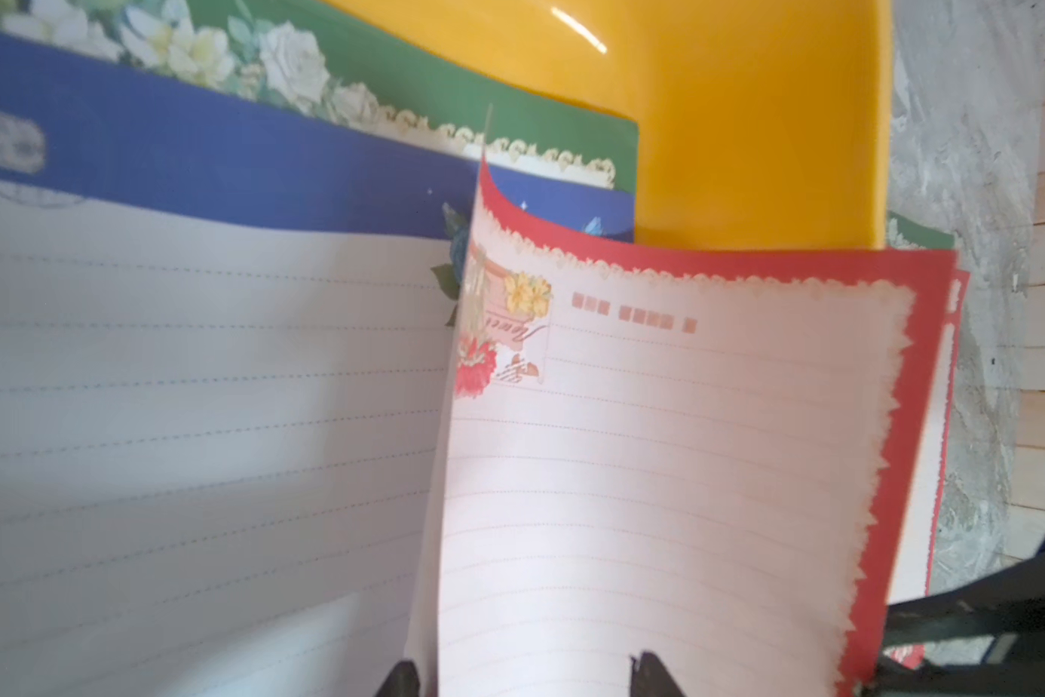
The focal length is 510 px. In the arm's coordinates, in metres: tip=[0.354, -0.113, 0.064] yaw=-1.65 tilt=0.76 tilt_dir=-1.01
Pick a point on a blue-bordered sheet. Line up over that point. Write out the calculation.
Blue-bordered sheet: at (130, 397)
Spot straight below the gripper: (435, 604)
Offset right in the image ~ -0.057 m
Offset up in the image ~ 0.051 m
Image right, in the arm's axes = (cos(yaw), sin(yaw)) = (cos(-1.65), sin(-1.65)) = (-0.079, -0.997)
Image up, in the arm's axes = (-sin(yaw), cos(yaw)) = (0.997, -0.079)
Move = offset right * image right + offset up * image up = -0.057 * (-0.079, -0.997) + 0.051 * (0.997, -0.079) = (0.055, 0.053) m
Target = tip + move = (0.354, -0.113) + (0.055, 0.053) = (0.409, -0.060) m
Length of the move = sqrt(0.055**2 + 0.053**2) = 0.076 m
Lined up already (within 0.02 m)? 0.076 >= 0.02, so no
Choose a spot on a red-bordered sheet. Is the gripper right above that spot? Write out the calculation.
Red-bordered sheet: at (638, 475)
Spot straight below the gripper: (435, 604)
Offset right in the image ~ 0.056 m
Offset up in the image ~ 0.026 m
Image right, in the arm's axes = (cos(yaw), sin(yaw)) = (cos(-1.65), sin(-1.65)) = (-0.079, -0.997)
Image up, in the arm's axes = (-sin(yaw), cos(yaw)) = (0.997, -0.079)
Move = offset right * image right + offset up * image up = 0.056 * (-0.079, -0.997) + 0.026 * (0.997, -0.079) = (0.021, -0.058) m
Target = tip + move = (0.354, -0.113) + (0.021, -0.058) = (0.375, -0.171) m
Length of the move = sqrt(0.021**2 + (-0.058)**2) = 0.062 m
Lined up (within 0.02 m)? 0.062 >= 0.02, so no
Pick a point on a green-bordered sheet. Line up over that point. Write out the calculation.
Green-bordered sheet: at (286, 28)
Spot straight below the gripper: (435, 604)
Offset right in the image ~ -0.032 m
Offset up in the image ~ 0.116 m
Image right, in the arm's axes = (cos(yaw), sin(yaw)) = (cos(-1.65), sin(-1.65)) = (-0.079, -0.997)
Image up, in the arm's axes = (-sin(yaw), cos(yaw)) = (0.997, -0.079)
Move = offset right * image right + offset up * image up = -0.032 * (-0.079, -0.997) + 0.116 * (0.997, -0.079) = (0.118, 0.023) m
Target = tip + move = (0.354, -0.113) + (0.118, 0.023) = (0.472, -0.090) m
Length of the move = sqrt(0.118**2 + 0.023**2) = 0.120 m
Lined up already (within 0.02 m)? 0.120 >= 0.02, so no
